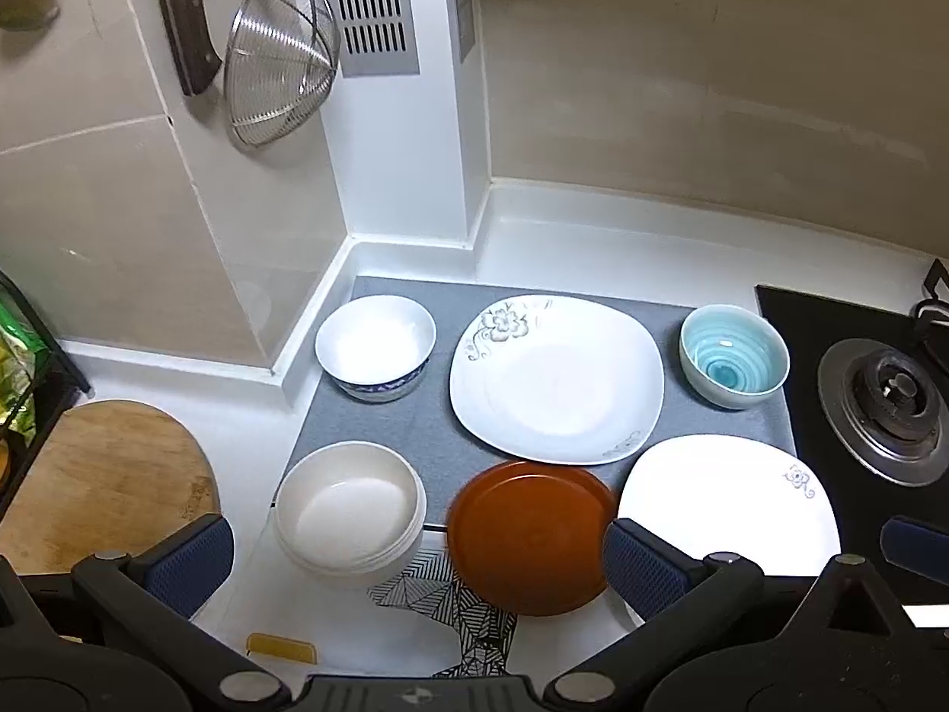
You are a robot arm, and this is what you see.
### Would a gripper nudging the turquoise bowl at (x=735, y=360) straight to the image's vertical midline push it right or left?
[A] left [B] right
A

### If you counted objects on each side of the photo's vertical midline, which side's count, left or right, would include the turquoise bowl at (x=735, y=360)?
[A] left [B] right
B

